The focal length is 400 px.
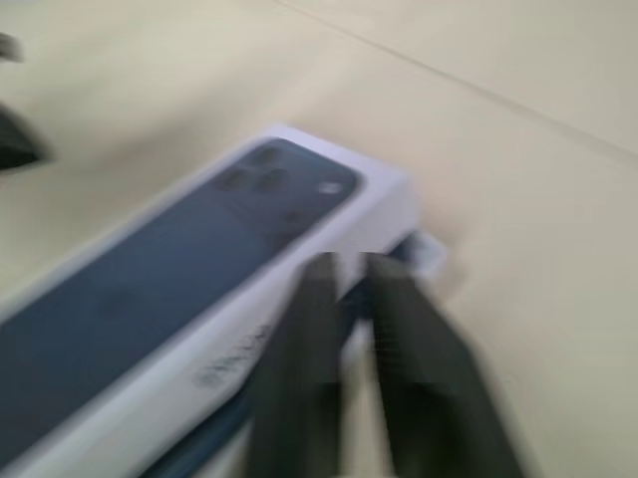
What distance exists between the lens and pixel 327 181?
14.3 centimetres

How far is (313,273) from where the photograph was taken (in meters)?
0.082

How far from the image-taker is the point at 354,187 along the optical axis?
0.139 metres

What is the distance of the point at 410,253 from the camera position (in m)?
0.139

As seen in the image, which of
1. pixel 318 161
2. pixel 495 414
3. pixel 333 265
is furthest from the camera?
pixel 318 161

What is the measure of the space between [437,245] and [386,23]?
0.197 meters

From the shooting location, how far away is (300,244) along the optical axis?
12.2 centimetres

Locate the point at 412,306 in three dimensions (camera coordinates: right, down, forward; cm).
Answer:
(1.8, 1.3, 7.3)

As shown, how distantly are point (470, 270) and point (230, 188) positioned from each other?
100mm

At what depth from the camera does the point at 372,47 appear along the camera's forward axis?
10.34 inches

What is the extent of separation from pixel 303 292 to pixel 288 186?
0.251 feet

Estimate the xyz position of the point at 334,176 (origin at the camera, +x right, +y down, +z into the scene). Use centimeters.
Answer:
(0.8, -2.3, 14.5)

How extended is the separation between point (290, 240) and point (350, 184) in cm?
3.2

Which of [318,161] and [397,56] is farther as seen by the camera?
[397,56]

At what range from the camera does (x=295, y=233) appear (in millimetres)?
127

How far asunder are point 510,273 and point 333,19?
0.756ft

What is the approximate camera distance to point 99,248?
144 mm

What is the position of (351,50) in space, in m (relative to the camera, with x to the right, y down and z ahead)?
(0.025, -0.127, 0.264)

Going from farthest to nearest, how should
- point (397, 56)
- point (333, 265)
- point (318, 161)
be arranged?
point (397, 56)
point (318, 161)
point (333, 265)

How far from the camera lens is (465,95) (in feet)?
0.730

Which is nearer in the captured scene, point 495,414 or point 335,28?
point 495,414

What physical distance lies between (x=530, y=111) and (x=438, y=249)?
0.114 m

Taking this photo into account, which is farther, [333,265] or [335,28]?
[335,28]
